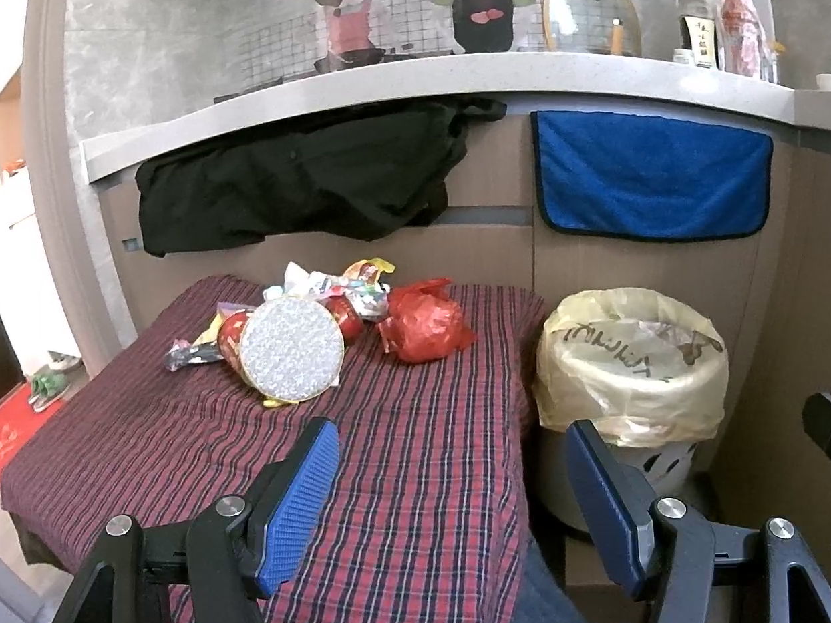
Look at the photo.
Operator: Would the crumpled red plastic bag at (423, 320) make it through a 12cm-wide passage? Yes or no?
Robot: Yes.
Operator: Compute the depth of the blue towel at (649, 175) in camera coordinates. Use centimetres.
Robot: The camera is 46.3cm from the blue towel at (649, 175).
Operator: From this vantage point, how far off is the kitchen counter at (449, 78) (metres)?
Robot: It's 0.446m away.
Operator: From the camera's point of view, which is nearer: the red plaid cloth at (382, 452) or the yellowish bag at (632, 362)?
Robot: The red plaid cloth, it seems.
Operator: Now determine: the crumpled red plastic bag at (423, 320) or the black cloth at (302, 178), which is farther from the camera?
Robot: The black cloth is farther.
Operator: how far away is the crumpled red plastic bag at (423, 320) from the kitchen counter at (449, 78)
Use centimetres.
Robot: 29.9cm or so.
